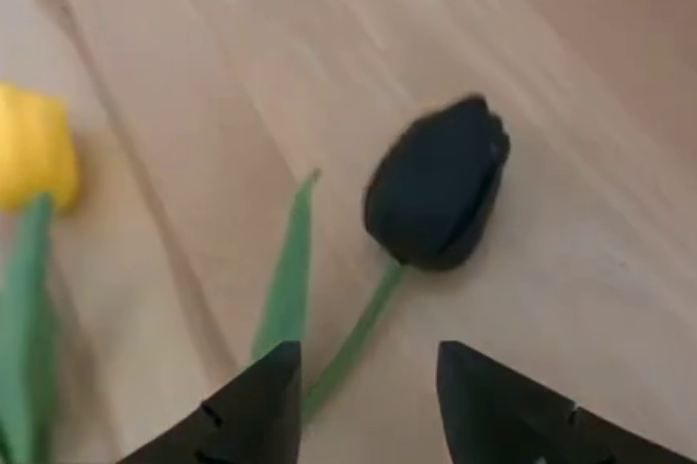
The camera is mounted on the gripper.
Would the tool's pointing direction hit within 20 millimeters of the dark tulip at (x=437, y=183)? no
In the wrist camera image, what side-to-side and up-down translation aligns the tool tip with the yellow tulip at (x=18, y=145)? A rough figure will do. left: 113 millimeters and up: 35 millimeters
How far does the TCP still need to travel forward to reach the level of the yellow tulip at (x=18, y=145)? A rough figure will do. 85 millimeters
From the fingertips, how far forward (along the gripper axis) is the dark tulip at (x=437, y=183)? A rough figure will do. 37 millimeters
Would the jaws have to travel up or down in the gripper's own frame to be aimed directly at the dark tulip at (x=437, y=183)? up
